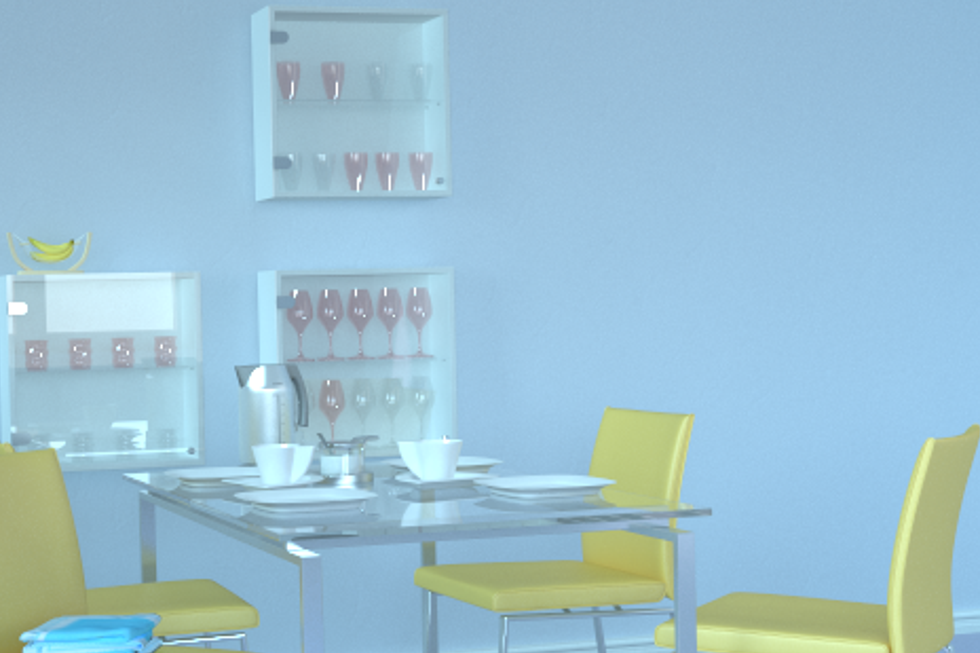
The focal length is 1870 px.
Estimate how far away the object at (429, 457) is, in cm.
351.9
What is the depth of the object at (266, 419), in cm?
393.2
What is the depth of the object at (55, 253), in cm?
432.7
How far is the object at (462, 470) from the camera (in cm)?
380.9
